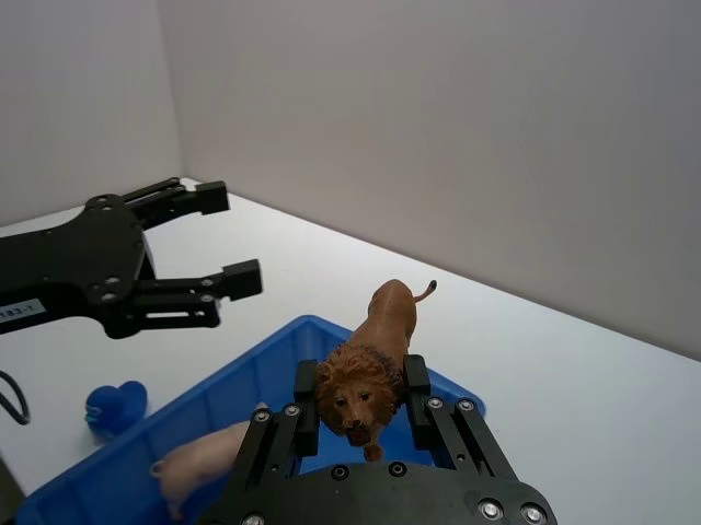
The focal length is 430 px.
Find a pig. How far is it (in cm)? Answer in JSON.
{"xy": [203, 459], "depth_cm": 28.7}
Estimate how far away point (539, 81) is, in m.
0.449
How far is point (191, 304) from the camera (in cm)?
19.7
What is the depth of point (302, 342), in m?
0.388
